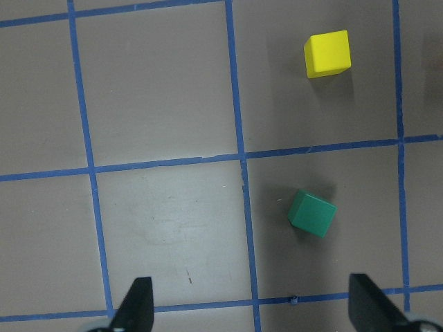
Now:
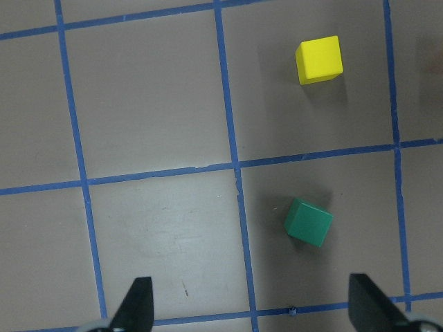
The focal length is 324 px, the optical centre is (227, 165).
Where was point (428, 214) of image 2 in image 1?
[429, 208]
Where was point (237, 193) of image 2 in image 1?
[243, 183]
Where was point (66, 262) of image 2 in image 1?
[72, 248]
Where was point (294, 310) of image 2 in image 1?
[295, 299]
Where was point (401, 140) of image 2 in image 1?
[405, 135]
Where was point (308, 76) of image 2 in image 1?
[316, 70]
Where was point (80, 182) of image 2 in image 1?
[88, 169]
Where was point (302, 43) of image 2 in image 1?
[312, 37]
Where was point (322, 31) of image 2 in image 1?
[331, 25]
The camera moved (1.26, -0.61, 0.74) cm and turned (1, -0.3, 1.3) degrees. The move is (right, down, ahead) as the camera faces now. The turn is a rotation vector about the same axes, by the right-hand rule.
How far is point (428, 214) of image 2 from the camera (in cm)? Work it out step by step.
In image 1: (429, 208)
Lens distortion: small
Corrected for the turn = (429, 208) rotated by (-1, 0.3, -1.3) degrees = (433, 209)
Disparity in x = 433 - 428 = 5 px, too small to triangulate
Depth ≈ 49.0 cm
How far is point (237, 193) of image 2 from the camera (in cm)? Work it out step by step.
In image 1: (243, 183)
Lens distortion: small
Corrected for the turn = (243, 183) rotated by (-1, 0.3, -1.3) degrees = (245, 188)
Disparity in x = 245 - 237 = 8 px, too small to triangulate
Depth ≈ 49.7 cm
